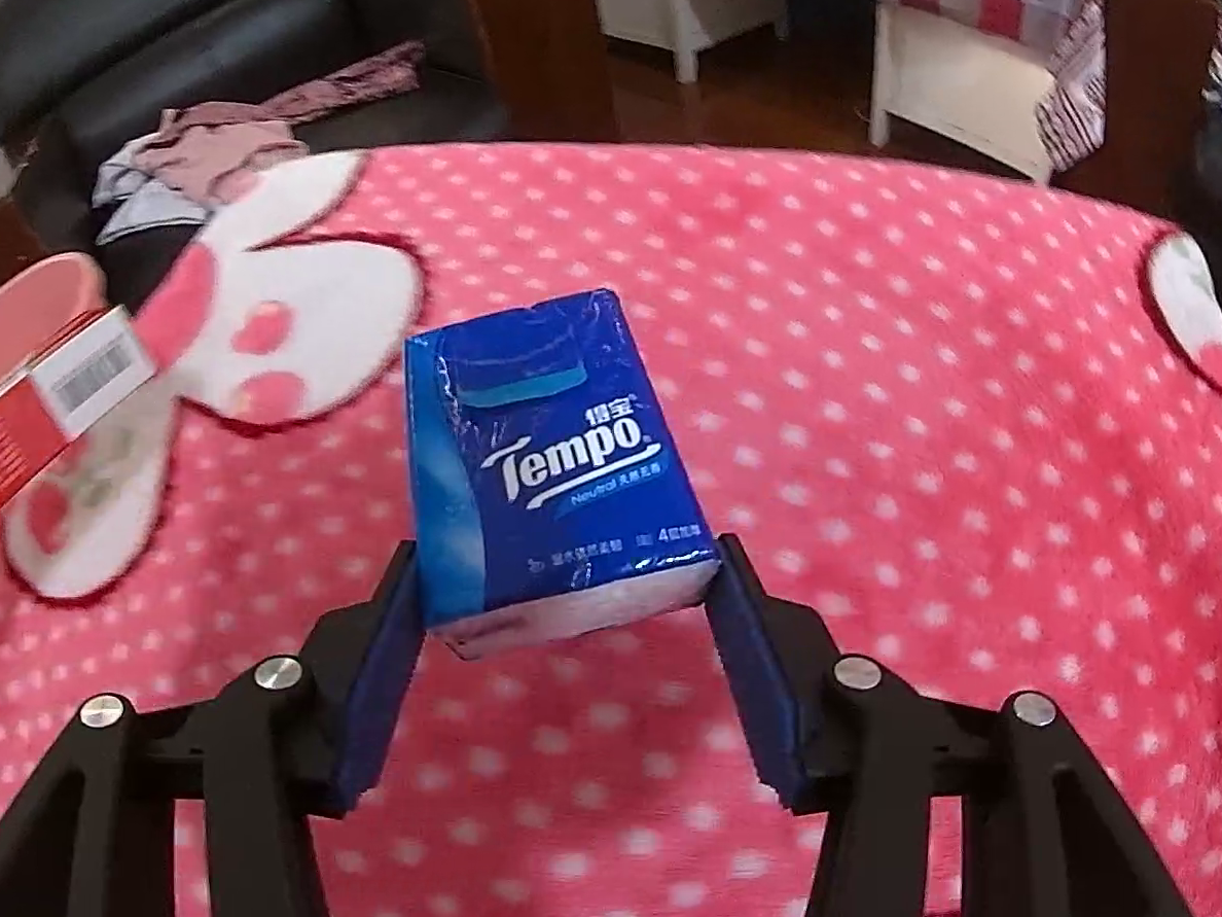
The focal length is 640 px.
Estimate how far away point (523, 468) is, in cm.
11.7
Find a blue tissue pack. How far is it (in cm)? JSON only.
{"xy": [550, 487], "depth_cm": 11.4}
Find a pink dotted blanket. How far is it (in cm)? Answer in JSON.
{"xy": [967, 412], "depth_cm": 17.4}
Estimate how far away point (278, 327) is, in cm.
25.5
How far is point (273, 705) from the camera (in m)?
0.067
